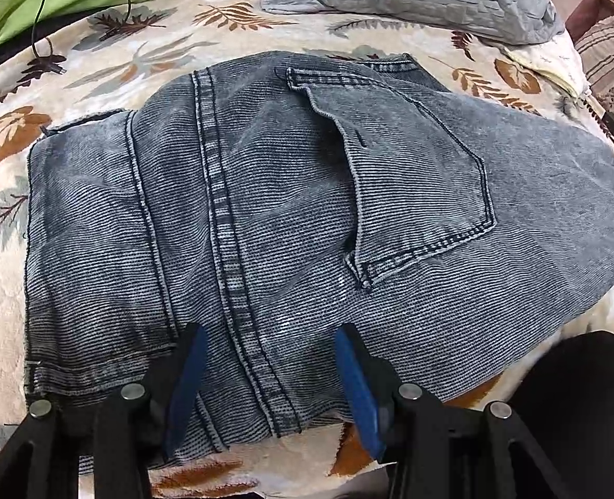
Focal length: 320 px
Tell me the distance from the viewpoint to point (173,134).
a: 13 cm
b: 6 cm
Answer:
a
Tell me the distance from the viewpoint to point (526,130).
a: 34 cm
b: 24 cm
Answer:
b
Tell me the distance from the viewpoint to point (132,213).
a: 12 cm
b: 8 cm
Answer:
a
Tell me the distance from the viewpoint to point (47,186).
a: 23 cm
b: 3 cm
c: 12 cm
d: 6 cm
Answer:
c
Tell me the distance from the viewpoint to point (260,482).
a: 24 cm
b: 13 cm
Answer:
b
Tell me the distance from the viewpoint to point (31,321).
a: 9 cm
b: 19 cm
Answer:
a
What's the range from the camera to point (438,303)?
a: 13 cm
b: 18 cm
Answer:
a
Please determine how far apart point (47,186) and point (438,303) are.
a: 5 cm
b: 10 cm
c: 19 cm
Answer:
c
